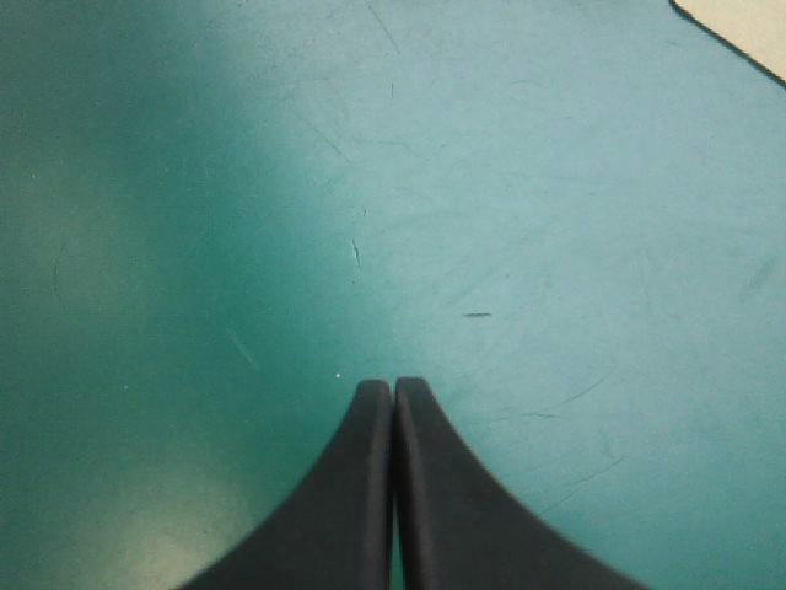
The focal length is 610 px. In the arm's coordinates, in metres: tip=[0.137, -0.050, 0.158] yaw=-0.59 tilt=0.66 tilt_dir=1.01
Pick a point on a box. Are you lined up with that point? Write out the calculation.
Box: at (743, 23)
Spot straight below the gripper: (401, 434)
Offset right in the picture ≈ 0.139 m
Offset up in the picture ≈ 0.151 m
Picture right, in the arm's axes = (cos(yaw), sin(yaw)) = (cos(-0.59), sin(-0.59)) = (0.831, -0.556)
Picture up, in the arm's axes = (-sin(yaw), cos(yaw)) = (0.556, 0.831)
Move = offset right * picture right + offset up * picture up = 0.139 * (0.831, -0.556) + 0.151 * (0.556, 0.831) = (0.199, 0.048) m
Goal = tip + move = (0.137, -0.050) + (0.199, 0.048) = (0.336, -0.002) m
Length of the move = sqrt(0.199^2 + 0.048^2) = 0.205 m
Lined up (within 0.02 m)? 0.205 >= 0.02, so no
